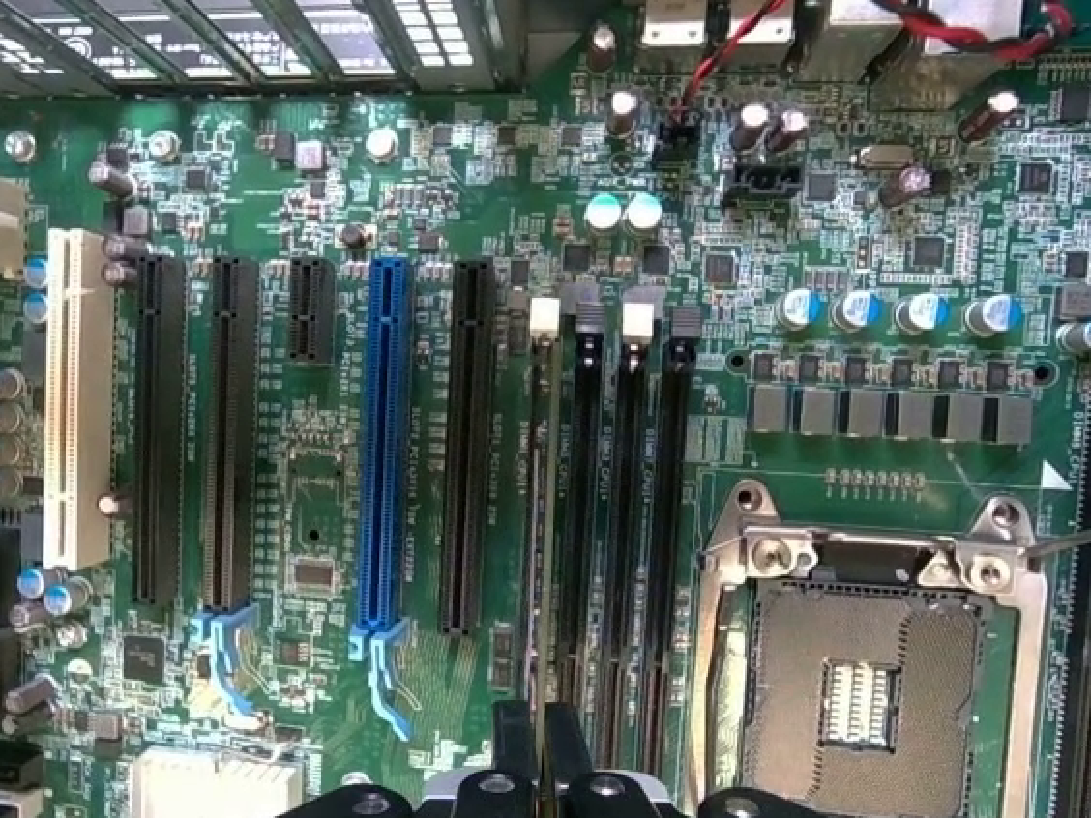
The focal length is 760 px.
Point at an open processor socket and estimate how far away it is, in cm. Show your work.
Position in the image: (863, 691)
Opposite edges: (696, 672), (1039, 695)
Apparent span = √((1039 − 696)² + (695 − 672)²) = 344 px
Actual span ≈ 7.7 cm
Depth = focal length × actual span / apparent span = 760 × 7.7 / 344 = 17.0 cm
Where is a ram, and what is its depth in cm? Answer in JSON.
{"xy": [542, 546], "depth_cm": 18.8}
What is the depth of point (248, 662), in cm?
20.3
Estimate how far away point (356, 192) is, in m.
0.193
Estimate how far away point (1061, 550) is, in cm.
17.2
